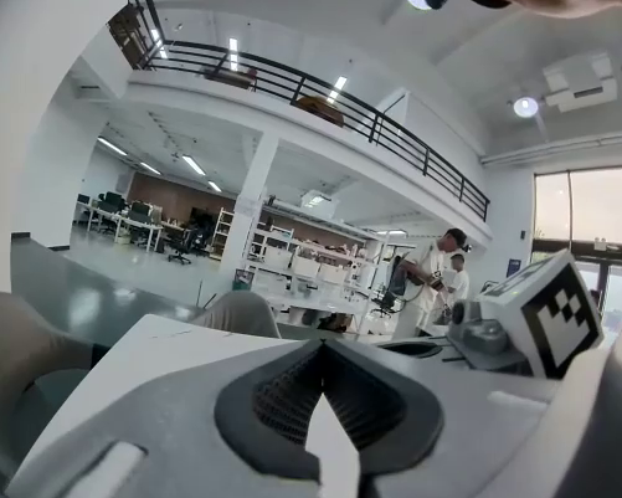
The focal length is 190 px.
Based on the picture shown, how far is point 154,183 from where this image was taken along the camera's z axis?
5483 millimetres

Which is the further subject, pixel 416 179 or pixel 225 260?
pixel 416 179

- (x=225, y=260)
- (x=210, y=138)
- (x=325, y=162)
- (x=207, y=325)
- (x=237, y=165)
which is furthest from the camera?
(x=237, y=165)

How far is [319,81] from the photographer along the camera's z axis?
240.7cm

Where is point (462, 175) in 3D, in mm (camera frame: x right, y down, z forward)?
(3499, -1731, 3414)

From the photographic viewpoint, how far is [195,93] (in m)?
1.848

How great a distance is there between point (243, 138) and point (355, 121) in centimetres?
181.0

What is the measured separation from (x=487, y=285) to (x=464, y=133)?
3.928 meters

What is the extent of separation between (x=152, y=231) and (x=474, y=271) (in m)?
8.940

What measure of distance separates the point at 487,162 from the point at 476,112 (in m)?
1.479

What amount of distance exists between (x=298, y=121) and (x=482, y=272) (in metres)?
5.316

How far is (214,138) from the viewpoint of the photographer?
305.5 cm

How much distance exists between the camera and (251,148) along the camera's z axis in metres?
2.938

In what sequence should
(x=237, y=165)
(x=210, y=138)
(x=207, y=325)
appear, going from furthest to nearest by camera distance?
(x=237, y=165), (x=210, y=138), (x=207, y=325)

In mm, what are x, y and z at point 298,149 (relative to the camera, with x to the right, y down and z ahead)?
(-182, -1362, 2390)

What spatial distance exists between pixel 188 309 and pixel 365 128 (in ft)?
12.936

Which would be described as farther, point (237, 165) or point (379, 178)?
point (237, 165)

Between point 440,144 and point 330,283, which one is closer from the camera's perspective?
point 330,283

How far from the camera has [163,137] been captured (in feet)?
10.309

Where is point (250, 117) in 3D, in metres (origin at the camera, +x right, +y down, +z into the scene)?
(-0.804, -1.693, 2.081)

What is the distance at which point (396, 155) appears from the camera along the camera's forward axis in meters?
2.959

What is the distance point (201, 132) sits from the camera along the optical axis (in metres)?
2.892

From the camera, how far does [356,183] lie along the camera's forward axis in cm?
309.3
